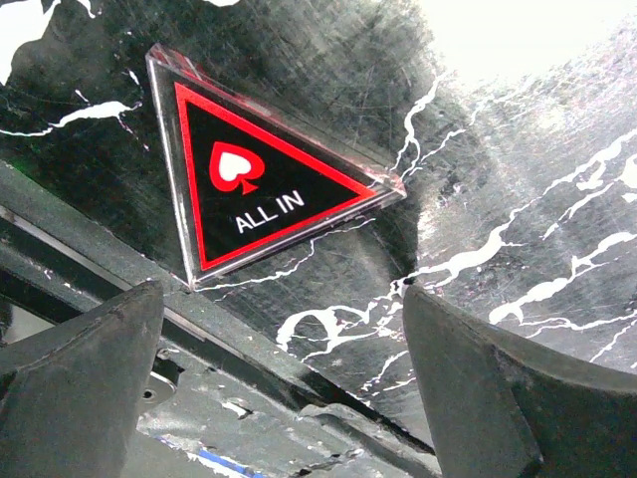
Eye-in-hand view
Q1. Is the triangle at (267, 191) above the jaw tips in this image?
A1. yes

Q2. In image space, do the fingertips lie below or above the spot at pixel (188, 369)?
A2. above

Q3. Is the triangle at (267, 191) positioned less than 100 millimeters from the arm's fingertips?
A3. yes

